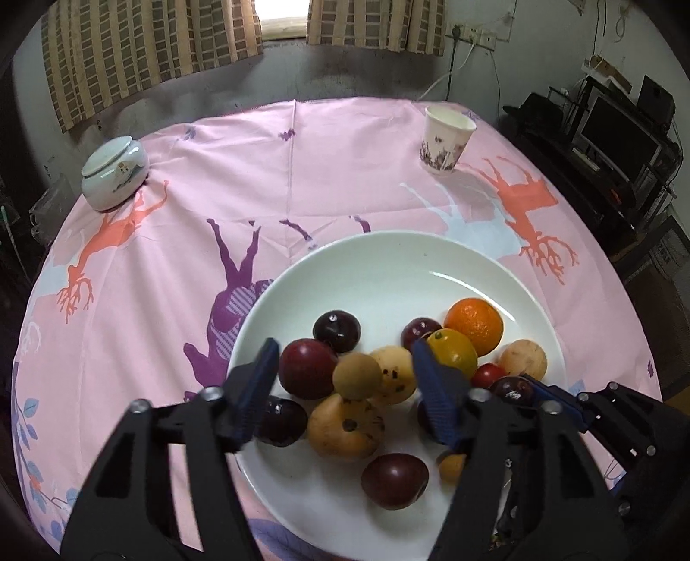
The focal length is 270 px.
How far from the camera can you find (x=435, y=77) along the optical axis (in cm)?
79.7

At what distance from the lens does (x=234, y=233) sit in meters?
0.259

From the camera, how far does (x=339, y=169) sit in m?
0.332

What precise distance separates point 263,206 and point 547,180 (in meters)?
0.472

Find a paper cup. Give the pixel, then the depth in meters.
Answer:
(446, 140), 0.288 meters

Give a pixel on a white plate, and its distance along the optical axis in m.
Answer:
(380, 268), 0.220 m

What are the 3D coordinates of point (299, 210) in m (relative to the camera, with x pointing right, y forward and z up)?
(-0.050, 0.285, 0.070)

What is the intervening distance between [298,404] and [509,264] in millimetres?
242

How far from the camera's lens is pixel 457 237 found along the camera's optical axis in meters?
0.264

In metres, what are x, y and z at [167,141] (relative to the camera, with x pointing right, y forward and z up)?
(-0.363, 0.403, 0.271)

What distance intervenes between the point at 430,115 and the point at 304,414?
0.341 metres

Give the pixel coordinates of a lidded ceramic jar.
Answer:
(114, 173)

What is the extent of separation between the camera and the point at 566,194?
0.677 meters

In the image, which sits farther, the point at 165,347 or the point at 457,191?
the point at 457,191

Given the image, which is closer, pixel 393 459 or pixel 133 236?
pixel 393 459

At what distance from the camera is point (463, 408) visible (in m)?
0.071

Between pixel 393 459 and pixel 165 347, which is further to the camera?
pixel 165 347

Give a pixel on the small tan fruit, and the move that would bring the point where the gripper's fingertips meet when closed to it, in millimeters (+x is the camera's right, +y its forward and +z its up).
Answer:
(357,376), offset (7, 6, -21)

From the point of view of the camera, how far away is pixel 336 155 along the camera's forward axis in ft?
1.151

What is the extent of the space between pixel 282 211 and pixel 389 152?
0.191m

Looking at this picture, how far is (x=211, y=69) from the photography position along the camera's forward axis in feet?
1.913
